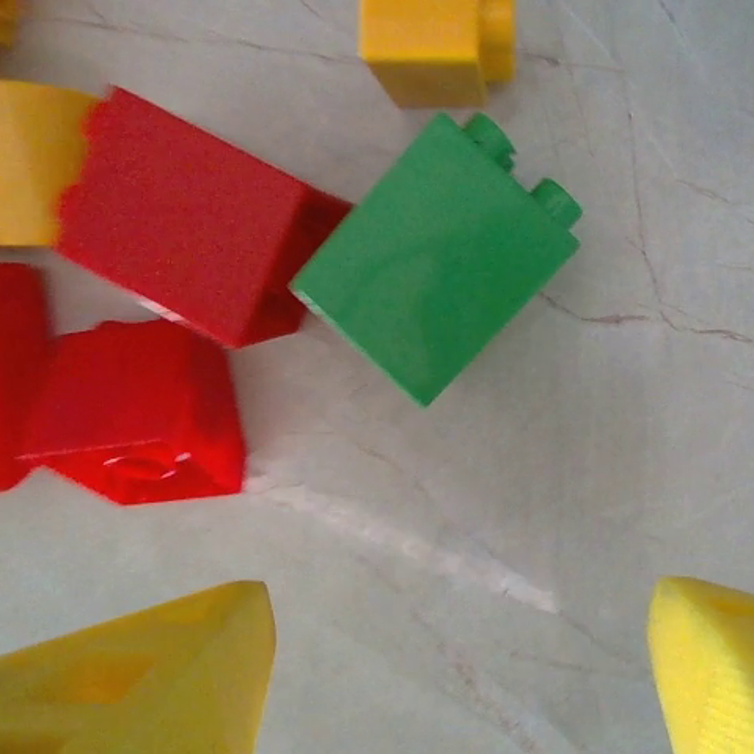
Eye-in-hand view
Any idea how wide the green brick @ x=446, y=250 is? 3.8 centimetres.
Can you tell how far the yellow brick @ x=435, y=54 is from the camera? 9.7 centimetres.
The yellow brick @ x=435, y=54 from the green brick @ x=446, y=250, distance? 3.1 centimetres.
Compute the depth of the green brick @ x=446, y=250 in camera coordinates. 10.3 centimetres.
